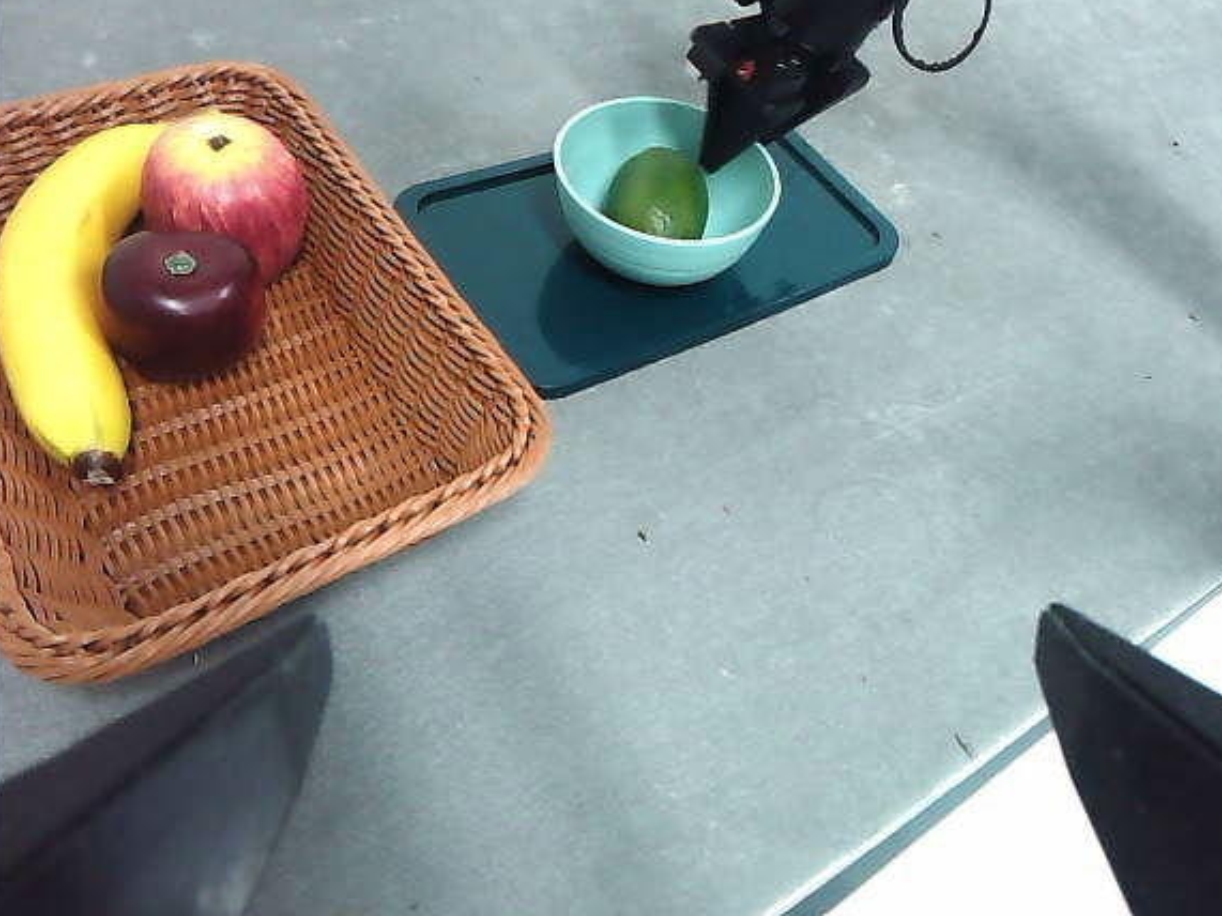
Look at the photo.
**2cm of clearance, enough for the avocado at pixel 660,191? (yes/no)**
No.

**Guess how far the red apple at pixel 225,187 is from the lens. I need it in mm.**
Approx. 417mm.

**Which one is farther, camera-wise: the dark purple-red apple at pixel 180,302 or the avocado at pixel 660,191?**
The avocado.

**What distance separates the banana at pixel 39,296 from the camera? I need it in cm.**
Approx. 39.0cm.

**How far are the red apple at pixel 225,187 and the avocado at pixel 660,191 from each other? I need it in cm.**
Approx. 20.2cm.

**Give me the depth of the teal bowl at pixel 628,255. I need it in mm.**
Approx. 484mm.

